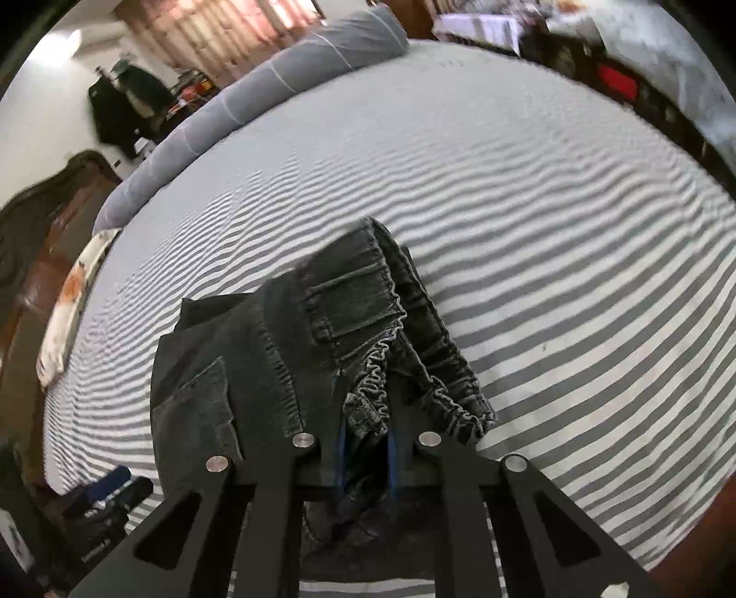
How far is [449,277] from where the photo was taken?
0.19 meters

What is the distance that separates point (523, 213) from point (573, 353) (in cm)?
11.9

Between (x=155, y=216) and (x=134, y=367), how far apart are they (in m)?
0.53

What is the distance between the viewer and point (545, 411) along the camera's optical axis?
0.422 feet

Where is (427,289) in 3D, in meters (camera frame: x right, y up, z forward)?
(0.041, 0.015, 0.192)

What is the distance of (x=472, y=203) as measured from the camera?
21.6 cm

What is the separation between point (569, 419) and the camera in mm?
120

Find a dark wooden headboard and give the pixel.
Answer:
[41, 239]

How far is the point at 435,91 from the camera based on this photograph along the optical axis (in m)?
0.37

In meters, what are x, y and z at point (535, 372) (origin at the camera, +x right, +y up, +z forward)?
(0.097, -0.035, 0.141)

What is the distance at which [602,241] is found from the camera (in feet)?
0.51

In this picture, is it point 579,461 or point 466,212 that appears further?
point 466,212

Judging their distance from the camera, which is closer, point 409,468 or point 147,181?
point 409,468

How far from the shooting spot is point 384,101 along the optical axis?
0.40 meters

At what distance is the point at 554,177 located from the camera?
0.20m

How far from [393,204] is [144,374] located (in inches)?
13.95

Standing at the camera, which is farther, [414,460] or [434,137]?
[434,137]

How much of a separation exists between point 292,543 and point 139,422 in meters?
0.33
